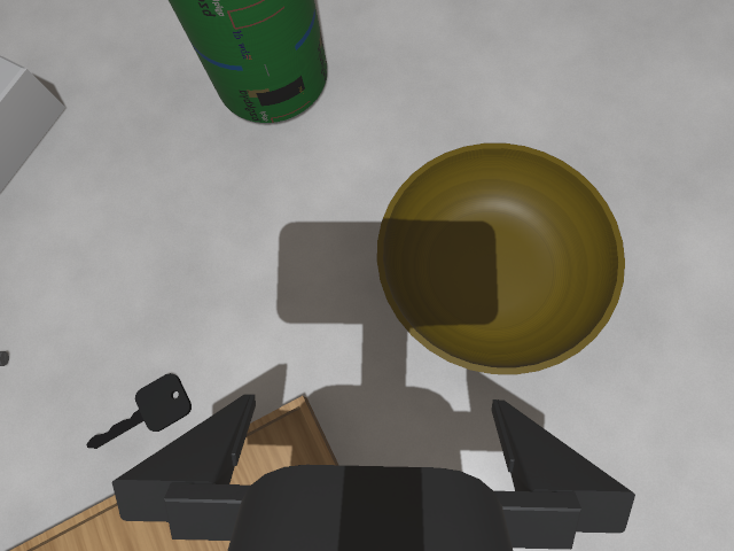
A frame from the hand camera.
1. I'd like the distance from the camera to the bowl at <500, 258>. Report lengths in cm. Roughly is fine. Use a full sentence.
The bowl at <500, 258> is at a depth of 29 cm.
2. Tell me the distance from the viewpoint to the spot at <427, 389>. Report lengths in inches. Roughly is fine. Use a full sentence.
In camera coordinates, the spot at <427, 389> has a depth of 11 in.
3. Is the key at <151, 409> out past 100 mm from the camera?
Yes.
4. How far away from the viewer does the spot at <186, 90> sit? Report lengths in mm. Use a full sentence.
From the viewpoint of this photo, the spot at <186, 90> is 335 mm away.
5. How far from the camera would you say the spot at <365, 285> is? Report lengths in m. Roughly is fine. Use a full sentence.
The estimated depth of the spot at <365, 285> from the camera is 0.29 m.
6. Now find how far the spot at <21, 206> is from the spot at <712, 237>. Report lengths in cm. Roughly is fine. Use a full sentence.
The direct distance between the spot at <712, 237> and the spot at <21, 206> works out to 37 cm.
